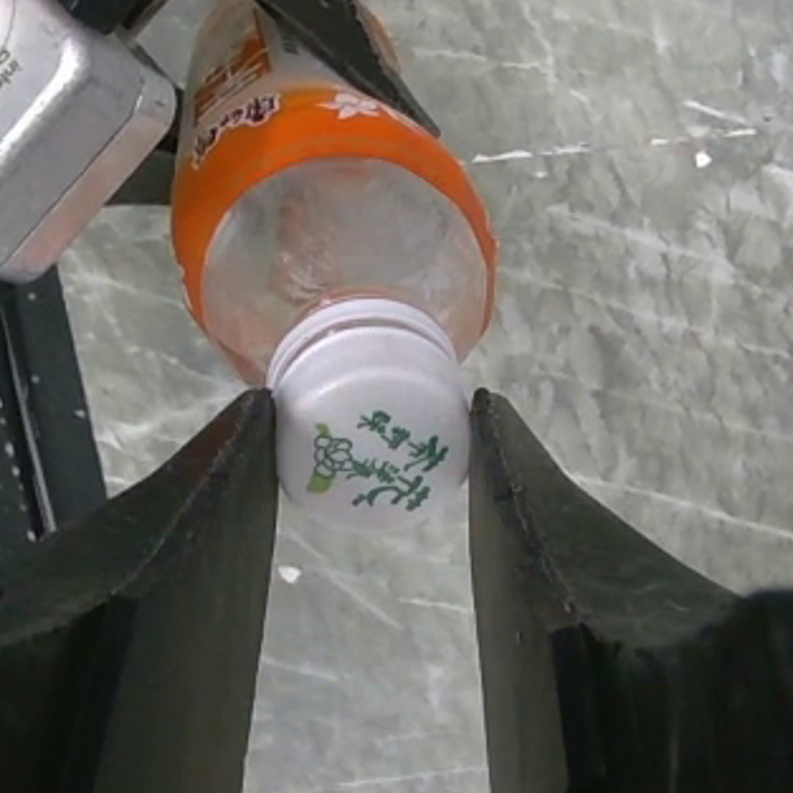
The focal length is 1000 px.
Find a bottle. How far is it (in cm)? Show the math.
Pixel: (333, 241)
Edges: (201, 324), (470, 183)
Apparent size = √((470 − 201)² + (324 − 183)²) = 304 px
Real size ≈ 5.6 cm
Distance from the camera = focal length × real size ÷ apparent size = 1000 × 5.6 ÷ 304 = 18.4 cm
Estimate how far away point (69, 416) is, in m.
0.420
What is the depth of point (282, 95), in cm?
19.0
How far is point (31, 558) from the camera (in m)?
0.087
